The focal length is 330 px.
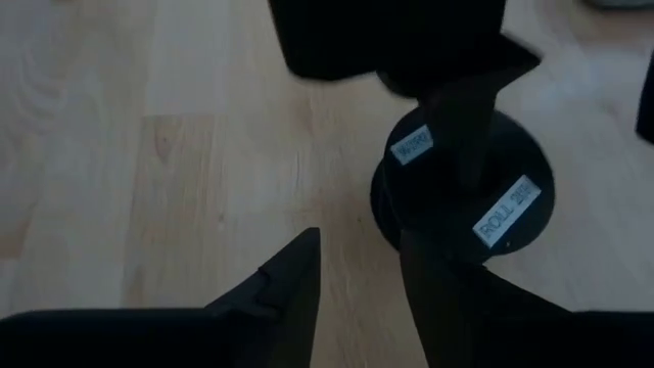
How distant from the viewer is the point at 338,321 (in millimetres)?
137

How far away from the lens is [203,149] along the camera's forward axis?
0.542ft

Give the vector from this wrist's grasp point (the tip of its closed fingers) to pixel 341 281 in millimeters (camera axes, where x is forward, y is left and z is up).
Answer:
(34, 5, -23)

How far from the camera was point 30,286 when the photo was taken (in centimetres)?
13.5

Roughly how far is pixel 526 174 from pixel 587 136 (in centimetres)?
8.5

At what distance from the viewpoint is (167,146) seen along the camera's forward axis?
16.5 centimetres

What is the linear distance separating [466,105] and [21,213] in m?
0.188

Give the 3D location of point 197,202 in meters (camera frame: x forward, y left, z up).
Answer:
(0.154, 0.061, -0.008)

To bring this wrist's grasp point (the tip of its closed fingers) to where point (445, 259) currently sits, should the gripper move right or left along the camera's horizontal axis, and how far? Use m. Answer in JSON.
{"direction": "right", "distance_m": 0.018}

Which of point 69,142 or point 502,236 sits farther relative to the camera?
point 69,142

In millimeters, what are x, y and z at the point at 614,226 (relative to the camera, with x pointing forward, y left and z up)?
(160, -139, -20)

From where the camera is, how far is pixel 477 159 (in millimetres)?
111

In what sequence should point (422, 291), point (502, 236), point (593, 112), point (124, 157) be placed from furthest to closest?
point (593, 112) → point (124, 157) → point (502, 236) → point (422, 291)

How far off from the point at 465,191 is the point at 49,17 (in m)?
0.249

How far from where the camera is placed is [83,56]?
0.184 m

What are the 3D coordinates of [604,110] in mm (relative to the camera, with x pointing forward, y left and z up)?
(189, -158, 43)

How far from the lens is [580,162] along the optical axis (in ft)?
0.571

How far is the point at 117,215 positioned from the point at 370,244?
0.379 ft

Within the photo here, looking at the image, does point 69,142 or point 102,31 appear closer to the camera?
point 69,142

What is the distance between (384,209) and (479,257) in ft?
0.136

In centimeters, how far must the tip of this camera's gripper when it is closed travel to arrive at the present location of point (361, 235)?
4.3

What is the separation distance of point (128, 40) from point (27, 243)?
0.396 feet

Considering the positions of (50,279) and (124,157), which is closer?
(50,279)

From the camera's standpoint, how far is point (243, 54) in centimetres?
19.1

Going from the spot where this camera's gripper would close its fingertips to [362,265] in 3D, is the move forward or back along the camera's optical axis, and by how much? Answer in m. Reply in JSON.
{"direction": "forward", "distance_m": 0.037}

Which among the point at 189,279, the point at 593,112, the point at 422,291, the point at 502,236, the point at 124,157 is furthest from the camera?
the point at 593,112

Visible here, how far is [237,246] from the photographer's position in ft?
0.482
